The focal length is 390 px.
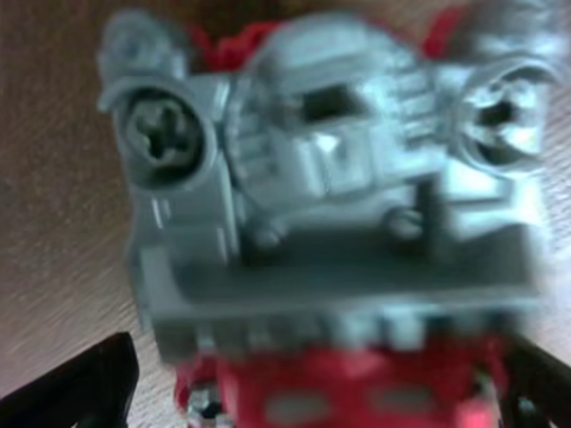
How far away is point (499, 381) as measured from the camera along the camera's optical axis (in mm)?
79

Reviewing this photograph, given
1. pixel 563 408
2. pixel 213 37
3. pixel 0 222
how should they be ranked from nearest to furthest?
pixel 563 408
pixel 213 37
pixel 0 222

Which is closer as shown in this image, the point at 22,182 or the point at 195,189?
the point at 195,189

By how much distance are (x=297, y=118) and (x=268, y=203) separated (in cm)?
1.6

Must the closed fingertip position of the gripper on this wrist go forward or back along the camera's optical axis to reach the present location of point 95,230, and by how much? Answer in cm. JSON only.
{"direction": "forward", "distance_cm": 1.8}

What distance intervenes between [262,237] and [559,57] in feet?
0.286

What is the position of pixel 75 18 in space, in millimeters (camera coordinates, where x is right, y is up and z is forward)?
(-49, 46, 92)

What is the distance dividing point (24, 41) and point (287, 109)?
0.073 m

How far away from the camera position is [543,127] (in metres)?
0.099

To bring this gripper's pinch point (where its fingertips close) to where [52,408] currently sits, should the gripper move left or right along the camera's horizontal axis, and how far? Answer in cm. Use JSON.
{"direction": "left", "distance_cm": 4.3}

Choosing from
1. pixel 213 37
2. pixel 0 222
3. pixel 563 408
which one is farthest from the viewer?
pixel 0 222

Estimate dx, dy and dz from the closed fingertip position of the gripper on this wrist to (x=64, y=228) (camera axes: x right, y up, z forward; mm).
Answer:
(-68, 30, 18)

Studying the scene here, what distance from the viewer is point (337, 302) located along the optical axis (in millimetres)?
67

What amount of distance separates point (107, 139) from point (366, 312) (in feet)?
0.261

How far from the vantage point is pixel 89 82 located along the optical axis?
98mm

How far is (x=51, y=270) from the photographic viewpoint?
119 millimetres

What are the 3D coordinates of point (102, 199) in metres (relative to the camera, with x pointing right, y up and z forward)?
(-0.051, 0.004, 0.110)

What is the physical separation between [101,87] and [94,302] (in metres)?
0.065

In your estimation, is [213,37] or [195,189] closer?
[195,189]

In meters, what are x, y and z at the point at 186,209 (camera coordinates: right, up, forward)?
(-0.018, 0.001, 0.071)

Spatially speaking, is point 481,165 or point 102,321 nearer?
point 481,165

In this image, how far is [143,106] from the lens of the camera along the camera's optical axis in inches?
2.67

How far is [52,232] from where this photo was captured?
0.114 meters

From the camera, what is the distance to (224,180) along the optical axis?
0.227 ft

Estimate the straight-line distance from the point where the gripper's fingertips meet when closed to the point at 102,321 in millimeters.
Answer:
69

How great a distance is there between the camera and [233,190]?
70 millimetres
